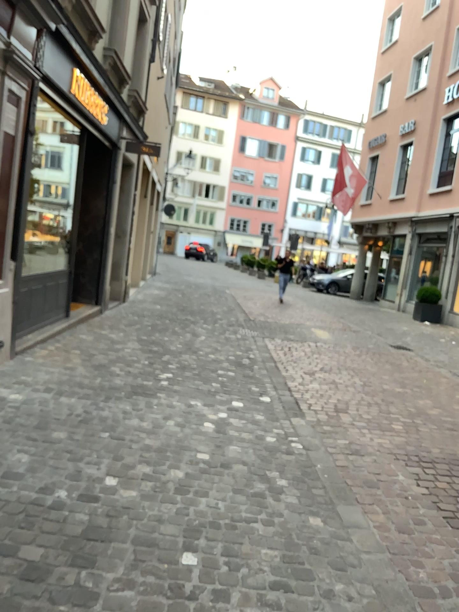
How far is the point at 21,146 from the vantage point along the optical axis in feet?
14.9

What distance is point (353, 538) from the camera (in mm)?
2605

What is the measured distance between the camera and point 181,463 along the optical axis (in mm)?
3164

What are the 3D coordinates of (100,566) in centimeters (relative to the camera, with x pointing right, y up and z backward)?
(-51, -107, -206)

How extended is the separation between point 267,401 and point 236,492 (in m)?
2.01

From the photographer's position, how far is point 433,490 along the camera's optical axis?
3.28 metres

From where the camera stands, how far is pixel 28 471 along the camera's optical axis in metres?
2.74

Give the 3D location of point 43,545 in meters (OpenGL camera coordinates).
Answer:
(-0.78, -1.03, -2.15)

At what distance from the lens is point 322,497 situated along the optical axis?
3.01 m

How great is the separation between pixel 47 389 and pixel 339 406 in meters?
2.66

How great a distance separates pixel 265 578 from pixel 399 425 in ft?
9.11

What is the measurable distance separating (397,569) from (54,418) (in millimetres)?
2328

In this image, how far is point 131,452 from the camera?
3.22 m

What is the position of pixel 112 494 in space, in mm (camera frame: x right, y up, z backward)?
(-599, -1007, -2646)

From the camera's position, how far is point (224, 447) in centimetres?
356

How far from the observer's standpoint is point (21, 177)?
462cm
